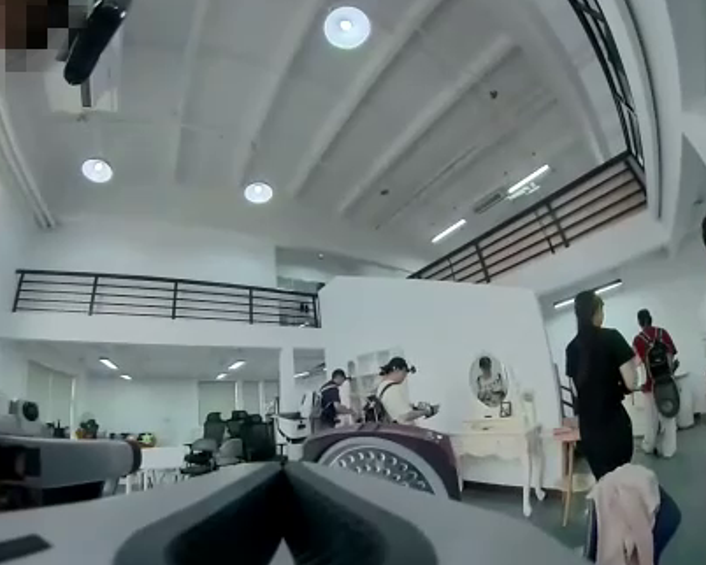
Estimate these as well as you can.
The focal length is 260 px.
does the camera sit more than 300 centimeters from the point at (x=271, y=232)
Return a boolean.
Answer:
True
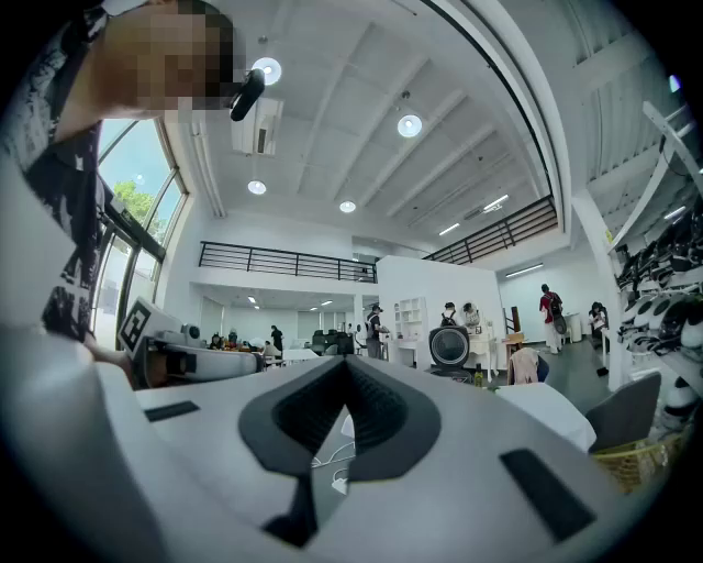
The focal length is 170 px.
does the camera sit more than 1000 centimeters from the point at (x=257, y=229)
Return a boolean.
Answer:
False
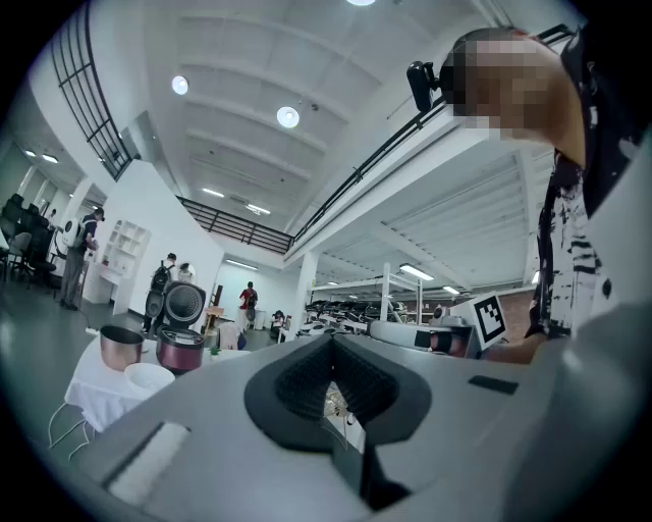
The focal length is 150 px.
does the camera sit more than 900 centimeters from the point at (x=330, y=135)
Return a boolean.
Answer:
False
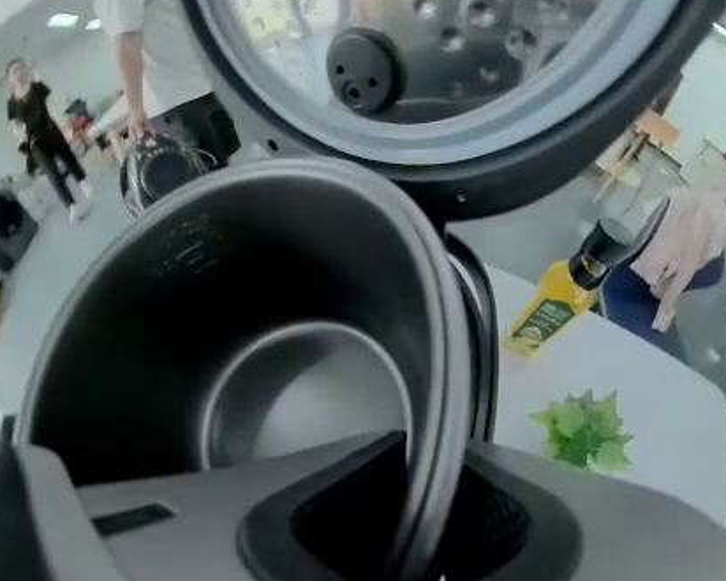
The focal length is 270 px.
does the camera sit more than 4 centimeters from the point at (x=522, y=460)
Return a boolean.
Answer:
True
